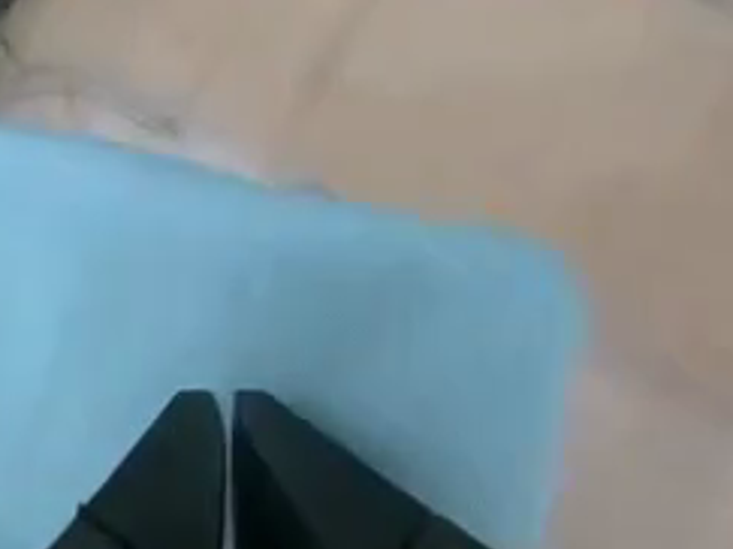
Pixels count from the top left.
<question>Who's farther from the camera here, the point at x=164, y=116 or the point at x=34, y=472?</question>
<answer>point at x=164, y=116</answer>
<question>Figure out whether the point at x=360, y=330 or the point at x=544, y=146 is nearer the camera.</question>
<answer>point at x=360, y=330</answer>
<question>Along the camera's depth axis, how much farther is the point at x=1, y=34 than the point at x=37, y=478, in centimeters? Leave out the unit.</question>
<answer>5.4</answer>
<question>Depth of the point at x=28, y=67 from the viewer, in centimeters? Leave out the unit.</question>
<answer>18.0</answer>
